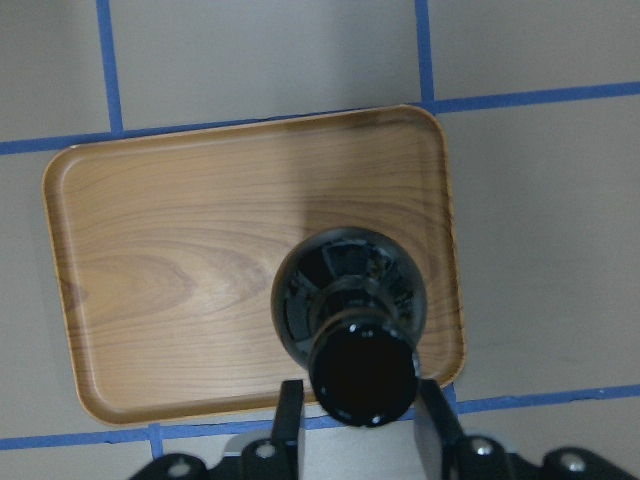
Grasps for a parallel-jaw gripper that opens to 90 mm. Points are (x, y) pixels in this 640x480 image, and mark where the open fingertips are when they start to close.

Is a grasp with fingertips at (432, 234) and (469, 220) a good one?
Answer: Yes

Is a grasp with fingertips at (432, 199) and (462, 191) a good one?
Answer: Yes

